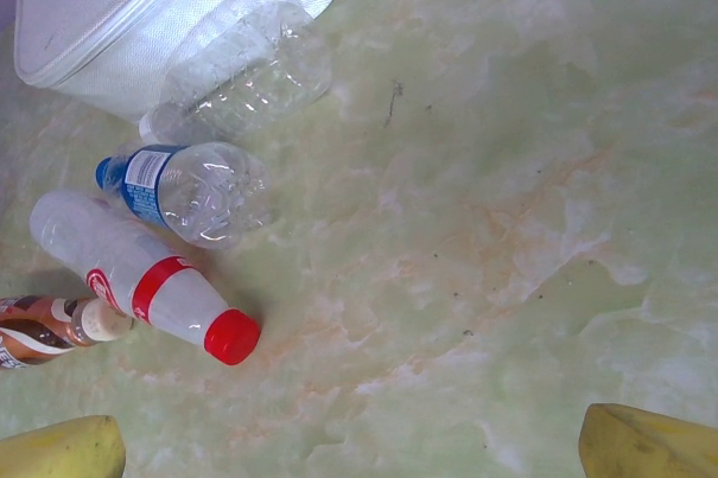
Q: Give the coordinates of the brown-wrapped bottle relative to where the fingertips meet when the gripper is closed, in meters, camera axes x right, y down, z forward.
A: (-0.244, 0.023, 0.249)
